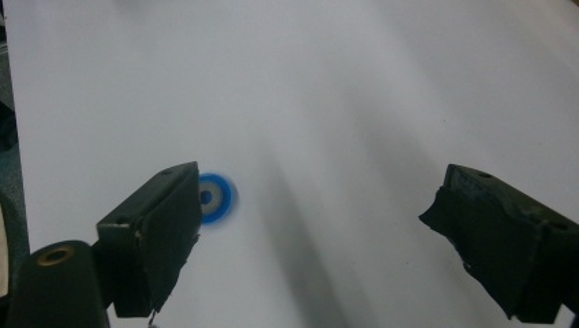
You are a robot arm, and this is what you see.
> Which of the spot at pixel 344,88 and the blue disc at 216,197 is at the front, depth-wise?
The blue disc at 216,197
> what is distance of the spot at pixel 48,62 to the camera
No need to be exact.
21 cm
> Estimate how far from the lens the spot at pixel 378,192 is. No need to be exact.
17 cm
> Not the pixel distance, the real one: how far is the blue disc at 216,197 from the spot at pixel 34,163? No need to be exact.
12 cm
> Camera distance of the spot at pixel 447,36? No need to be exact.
20 cm
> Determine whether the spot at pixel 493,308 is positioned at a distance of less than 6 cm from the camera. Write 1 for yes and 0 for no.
0
